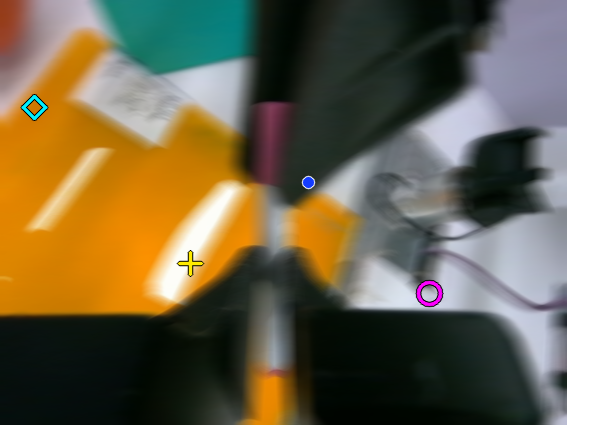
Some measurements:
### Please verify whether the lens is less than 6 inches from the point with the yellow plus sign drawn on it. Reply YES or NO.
NO

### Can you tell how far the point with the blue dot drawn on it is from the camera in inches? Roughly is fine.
5 inches

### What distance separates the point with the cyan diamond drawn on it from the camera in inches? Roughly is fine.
10 inches

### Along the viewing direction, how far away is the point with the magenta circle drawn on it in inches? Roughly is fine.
18 inches

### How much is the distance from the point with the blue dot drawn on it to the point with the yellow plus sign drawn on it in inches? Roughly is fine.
8 inches

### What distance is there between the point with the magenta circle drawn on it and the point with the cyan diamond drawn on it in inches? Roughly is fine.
19 inches

